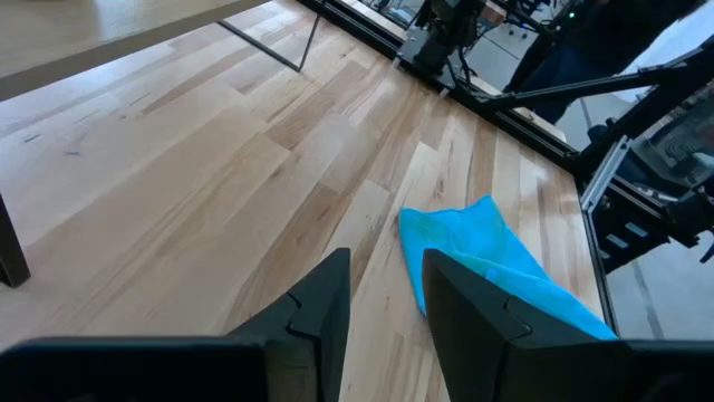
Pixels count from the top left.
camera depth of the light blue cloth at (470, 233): 0.442 metres
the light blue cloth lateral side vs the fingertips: right
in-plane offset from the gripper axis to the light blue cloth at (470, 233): right: 0.124 metres; down: 0.130 metres
